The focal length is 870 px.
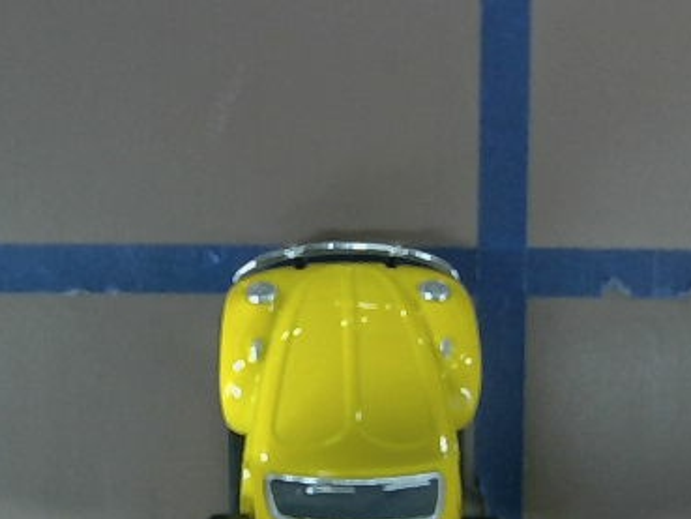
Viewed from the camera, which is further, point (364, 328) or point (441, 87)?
point (441, 87)

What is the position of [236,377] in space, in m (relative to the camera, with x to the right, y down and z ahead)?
(-0.019, 0.021, 0.151)

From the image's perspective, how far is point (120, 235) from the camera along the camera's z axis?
17.3 cm

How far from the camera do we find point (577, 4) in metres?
0.177

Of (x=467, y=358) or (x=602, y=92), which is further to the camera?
(x=602, y=92)

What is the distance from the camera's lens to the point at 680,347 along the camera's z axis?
18.2cm

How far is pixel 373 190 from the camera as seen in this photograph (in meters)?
0.176

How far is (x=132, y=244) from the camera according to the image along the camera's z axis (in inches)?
6.84

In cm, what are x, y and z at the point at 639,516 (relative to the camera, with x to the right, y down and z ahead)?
(6.0, 5.3, 18.4)

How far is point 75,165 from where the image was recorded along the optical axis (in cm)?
17.2

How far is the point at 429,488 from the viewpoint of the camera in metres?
0.142

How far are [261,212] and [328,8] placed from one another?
4.3cm

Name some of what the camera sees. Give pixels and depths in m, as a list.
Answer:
- car (351, 452): 0.142 m

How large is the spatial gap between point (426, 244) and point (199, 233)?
1.81 inches

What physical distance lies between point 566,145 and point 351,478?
8.2 cm

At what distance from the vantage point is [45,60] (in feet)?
0.559

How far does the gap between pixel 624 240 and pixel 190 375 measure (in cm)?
9.2
